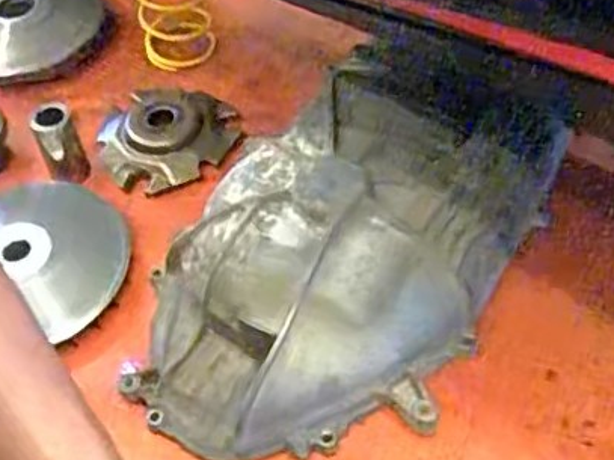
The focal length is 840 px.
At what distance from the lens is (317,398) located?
0.52m

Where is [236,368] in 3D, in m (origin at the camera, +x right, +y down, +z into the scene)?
(-0.047, 0.091, 0.554)

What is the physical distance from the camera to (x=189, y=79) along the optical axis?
78.1 cm

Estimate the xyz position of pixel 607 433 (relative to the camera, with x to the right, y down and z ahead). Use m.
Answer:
(0.193, 0.131, 0.547)

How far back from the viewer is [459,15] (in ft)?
1.24

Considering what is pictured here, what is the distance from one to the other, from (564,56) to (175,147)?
404mm

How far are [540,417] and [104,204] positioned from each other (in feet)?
1.23

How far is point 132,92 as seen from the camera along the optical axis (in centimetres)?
76.7

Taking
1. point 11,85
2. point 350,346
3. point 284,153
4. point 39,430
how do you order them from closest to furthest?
point 39,430, point 350,346, point 284,153, point 11,85

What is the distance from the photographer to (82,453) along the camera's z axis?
14.70 inches

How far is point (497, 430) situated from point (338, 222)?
17.2 cm

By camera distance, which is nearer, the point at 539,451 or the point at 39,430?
the point at 39,430

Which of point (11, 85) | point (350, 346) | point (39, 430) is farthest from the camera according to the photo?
point (11, 85)

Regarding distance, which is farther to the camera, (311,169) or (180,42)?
(180,42)

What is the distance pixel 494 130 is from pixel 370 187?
0.13 meters

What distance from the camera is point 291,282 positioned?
53.0cm

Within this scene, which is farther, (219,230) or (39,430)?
(219,230)

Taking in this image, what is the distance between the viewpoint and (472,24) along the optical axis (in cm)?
38.2

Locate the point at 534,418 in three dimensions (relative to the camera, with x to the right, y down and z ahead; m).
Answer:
(0.149, 0.124, 0.558)

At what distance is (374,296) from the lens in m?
0.53

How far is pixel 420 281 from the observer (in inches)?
20.92

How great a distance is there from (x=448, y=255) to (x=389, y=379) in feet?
0.29

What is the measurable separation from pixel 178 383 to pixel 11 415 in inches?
7.91
